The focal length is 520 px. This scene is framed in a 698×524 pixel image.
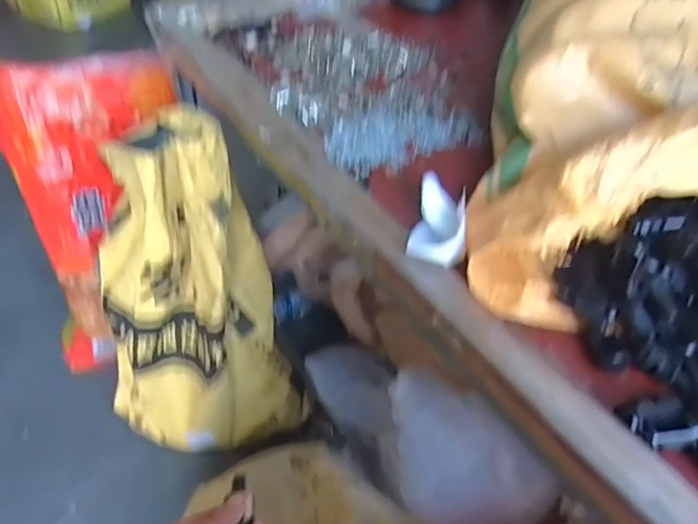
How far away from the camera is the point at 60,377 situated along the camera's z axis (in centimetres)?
124.1

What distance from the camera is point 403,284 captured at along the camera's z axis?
1.723 ft

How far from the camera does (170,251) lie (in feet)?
2.885

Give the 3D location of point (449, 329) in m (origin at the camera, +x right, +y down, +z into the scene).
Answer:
(0.093, 0.063, 0.487)

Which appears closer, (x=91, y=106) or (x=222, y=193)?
(x=222, y=193)

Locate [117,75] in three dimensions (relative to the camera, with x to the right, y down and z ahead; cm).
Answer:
(-45.3, -36.5, 102.5)

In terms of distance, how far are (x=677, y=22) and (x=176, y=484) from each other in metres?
1.140

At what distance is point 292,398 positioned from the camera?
114.1 cm

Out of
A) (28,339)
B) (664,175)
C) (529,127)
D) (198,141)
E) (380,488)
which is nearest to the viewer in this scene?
(664,175)

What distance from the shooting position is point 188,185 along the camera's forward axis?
0.739m

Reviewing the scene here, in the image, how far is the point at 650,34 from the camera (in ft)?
1.963

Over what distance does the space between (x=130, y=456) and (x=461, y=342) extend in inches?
35.60

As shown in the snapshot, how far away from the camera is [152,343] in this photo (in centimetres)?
98.3

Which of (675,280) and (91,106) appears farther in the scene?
(91,106)

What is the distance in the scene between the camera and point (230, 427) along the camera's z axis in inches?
42.40

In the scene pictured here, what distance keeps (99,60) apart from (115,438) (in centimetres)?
80.3

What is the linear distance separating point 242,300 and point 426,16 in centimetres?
67.1

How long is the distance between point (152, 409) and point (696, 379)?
965 mm

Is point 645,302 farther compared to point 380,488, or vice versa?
point 380,488

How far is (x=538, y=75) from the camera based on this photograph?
1.913 feet

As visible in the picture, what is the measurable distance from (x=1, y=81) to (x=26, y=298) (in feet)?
2.478

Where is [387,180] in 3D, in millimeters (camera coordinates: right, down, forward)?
(48, -102, 654)

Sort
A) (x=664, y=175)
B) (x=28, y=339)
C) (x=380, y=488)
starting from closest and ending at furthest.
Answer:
(x=664, y=175) < (x=380, y=488) < (x=28, y=339)
